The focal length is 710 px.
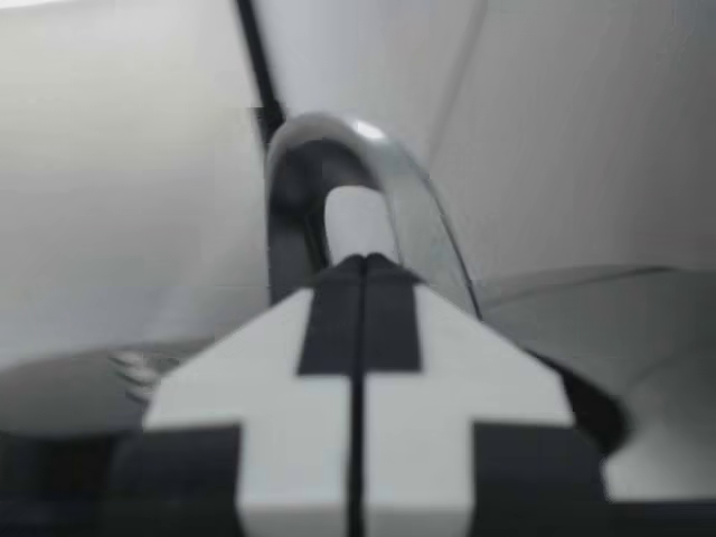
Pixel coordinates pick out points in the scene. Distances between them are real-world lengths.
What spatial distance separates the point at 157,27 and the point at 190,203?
0.637ft

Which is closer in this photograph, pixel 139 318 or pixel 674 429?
pixel 674 429

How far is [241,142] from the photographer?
31.58 inches

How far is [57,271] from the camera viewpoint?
848 millimetres

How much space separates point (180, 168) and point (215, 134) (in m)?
0.057

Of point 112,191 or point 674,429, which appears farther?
point 112,191

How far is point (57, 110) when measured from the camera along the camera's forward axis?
0.794 metres

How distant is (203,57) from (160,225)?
0.649 feet

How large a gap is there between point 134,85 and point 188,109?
63 millimetres

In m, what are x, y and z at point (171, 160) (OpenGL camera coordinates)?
(-0.208, 0.135, -0.811)

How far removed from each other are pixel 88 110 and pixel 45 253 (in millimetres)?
179

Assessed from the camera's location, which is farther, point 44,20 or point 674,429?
point 44,20

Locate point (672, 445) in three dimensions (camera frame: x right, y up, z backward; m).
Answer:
(0.071, -0.037, -0.158)

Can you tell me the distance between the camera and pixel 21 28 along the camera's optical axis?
30.31 inches

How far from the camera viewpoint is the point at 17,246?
83.7cm

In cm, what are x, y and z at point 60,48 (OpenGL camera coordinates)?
(-32.0, 25.2, -77.6)

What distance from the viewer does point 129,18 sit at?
76.8cm

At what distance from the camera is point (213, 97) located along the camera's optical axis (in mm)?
787

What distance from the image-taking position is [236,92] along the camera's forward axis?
2.573 feet

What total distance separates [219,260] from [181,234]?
5.3cm

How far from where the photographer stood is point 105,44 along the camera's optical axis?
77.5 centimetres
